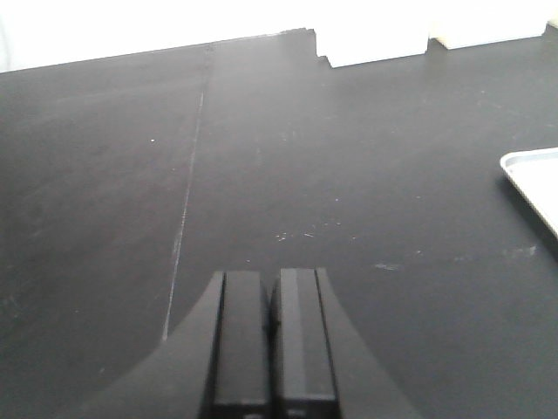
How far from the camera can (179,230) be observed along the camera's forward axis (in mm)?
355

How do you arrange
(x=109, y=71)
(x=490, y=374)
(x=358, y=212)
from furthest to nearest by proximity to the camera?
(x=109, y=71), (x=358, y=212), (x=490, y=374)

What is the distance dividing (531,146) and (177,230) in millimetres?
319

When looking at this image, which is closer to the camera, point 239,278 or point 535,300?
point 239,278

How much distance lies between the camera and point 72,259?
0.344m

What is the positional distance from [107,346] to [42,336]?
0.163ft

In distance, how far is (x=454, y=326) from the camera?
0.255 m

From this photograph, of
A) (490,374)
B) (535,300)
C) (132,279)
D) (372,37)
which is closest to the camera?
(490,374)

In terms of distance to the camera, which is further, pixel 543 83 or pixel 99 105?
pixel 99 105

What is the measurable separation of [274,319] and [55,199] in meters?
0.384

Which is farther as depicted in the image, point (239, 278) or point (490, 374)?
point (490, 374)

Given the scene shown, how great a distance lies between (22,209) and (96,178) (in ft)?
0.236

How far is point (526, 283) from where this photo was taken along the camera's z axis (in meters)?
0.272

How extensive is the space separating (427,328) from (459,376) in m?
0.031

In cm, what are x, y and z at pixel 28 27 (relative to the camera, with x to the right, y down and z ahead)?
(-41.2, -27.8, 73.0)

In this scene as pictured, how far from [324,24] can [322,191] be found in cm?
27.3

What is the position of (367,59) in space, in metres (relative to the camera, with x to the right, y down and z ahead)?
(0.131, -0.179, 0.585)

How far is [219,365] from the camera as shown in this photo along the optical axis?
8.4cm

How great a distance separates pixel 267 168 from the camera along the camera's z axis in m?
0.412

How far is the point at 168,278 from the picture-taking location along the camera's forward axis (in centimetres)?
31.4

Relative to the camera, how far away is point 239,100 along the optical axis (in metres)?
0.545

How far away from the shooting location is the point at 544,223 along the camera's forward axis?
1.009ft

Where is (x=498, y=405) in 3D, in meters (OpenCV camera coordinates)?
(0.114, 0.108, 0.217)
